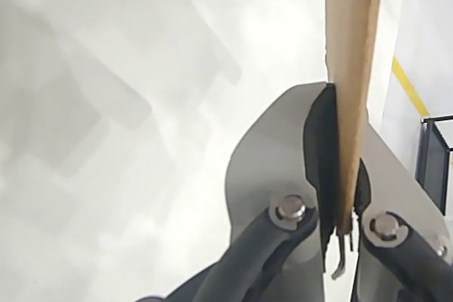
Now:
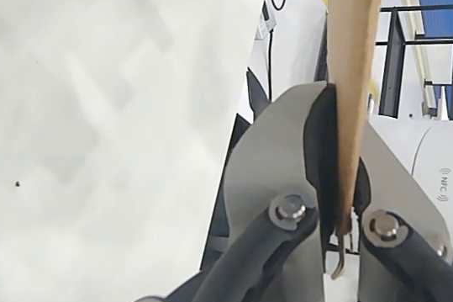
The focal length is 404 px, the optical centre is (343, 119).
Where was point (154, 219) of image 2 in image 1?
hidden
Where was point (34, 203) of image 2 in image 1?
hidden
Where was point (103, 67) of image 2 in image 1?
hidden
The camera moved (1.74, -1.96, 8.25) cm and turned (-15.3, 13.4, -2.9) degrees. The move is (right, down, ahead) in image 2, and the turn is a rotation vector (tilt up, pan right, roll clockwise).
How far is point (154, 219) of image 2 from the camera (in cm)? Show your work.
In image 1: hidden, so can't triangulate
Estimated depth: about 29.9 cm
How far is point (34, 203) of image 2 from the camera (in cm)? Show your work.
In image 1: hidden, so can't triangulate
Estimated depth: about 20.8 cm
